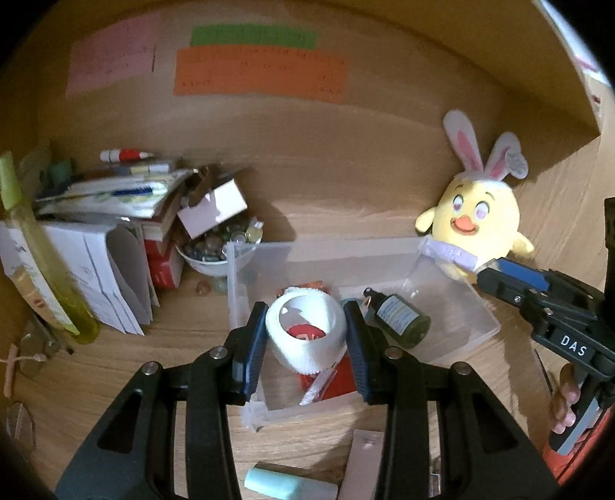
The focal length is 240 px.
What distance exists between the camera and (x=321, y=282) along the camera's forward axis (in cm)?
25.9

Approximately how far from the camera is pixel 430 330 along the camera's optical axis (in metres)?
0.26

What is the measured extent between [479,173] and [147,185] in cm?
43.5

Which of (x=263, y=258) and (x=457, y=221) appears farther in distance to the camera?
(x=457, y=221)

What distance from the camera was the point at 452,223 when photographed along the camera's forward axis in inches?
12.08

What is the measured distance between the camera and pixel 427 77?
0.24 m

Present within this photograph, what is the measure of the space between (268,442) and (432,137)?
1.432ft

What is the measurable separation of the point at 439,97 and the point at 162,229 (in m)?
0.41

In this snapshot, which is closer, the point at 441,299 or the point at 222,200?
the point at 222,200

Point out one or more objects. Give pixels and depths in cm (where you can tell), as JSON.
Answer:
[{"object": "yellow-green spray bottle", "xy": [46, 262]}, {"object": "red packet", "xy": [338, 381], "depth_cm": 19.2}, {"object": "clear plastic box", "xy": [346, 250]}, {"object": "dark green bottle", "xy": [402, 321], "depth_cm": 21.2}, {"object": "pale blue tube", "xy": [288, 485]}]

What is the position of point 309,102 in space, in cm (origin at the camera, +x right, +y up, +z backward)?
(0.3, 17.8, -24.8)

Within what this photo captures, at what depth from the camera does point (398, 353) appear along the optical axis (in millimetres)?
74

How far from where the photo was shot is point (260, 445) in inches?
5.63

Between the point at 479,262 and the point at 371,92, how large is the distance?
0.27 meters

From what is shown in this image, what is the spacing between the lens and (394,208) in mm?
377

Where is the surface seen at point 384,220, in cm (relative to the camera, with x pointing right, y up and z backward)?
(13.2, 4.8, -38.7)

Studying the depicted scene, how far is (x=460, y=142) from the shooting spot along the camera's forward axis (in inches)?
11.30

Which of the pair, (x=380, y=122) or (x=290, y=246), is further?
(x=380, y=122)
